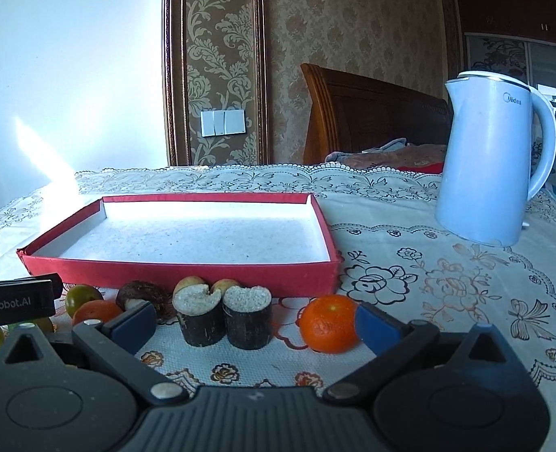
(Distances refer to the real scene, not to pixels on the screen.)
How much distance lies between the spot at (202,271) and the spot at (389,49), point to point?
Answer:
1931 mm
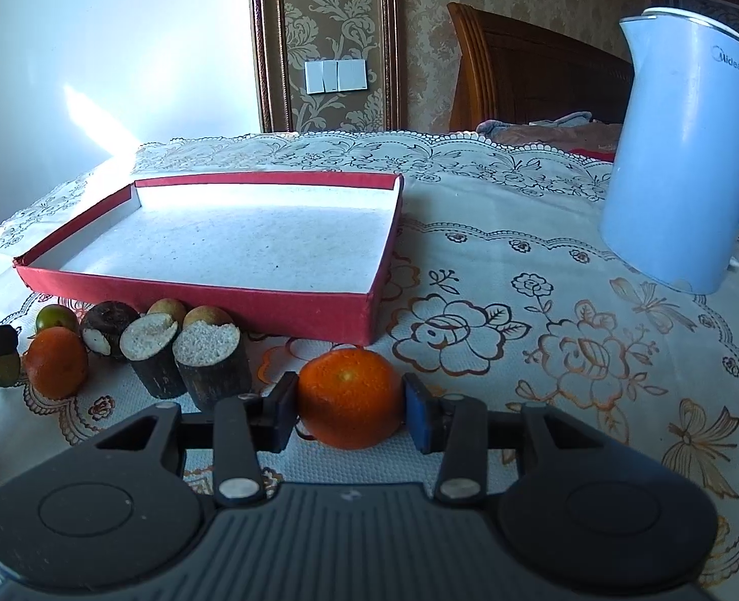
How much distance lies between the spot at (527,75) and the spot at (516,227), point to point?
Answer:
1127 mm
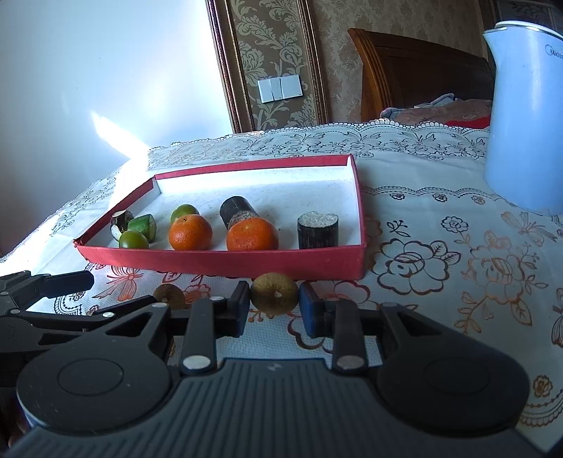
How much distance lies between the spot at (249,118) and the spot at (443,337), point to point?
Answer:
952 mm
